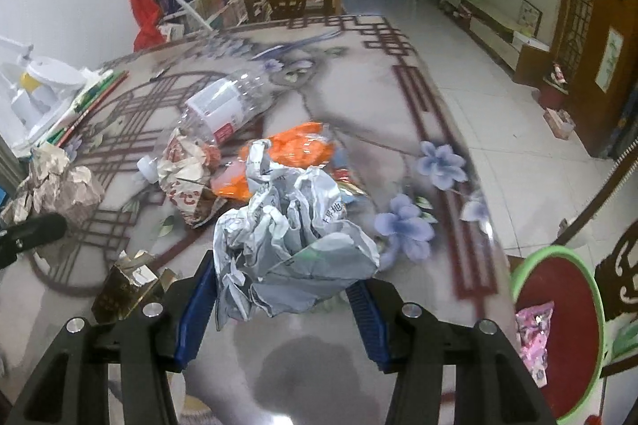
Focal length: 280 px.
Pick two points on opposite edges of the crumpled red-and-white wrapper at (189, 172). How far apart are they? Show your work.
Real size ≈ 8.4 cm
Edge pixels: (185, 133), (196, 227)
Apparent size = sqrt((196 - 185)^2 + (227 - 133)^2) = 95 px
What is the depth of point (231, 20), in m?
1.231
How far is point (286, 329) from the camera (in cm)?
18.0
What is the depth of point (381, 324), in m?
0.071
